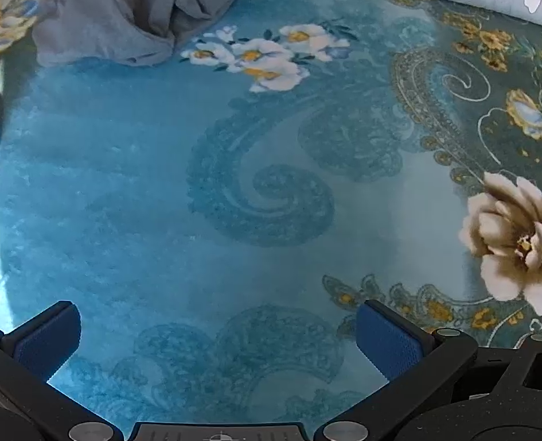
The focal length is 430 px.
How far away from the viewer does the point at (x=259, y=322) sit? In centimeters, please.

Approx. 39 centimeters.

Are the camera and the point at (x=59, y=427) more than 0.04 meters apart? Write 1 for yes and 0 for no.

1

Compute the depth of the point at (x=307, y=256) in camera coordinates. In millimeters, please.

Approx. 423 millimeters.

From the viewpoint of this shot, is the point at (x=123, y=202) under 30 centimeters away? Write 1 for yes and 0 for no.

0

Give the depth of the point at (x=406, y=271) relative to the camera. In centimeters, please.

Approx. 42 centimeters.

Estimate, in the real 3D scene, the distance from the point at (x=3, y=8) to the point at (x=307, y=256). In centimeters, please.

Approx. 70 centimeters.

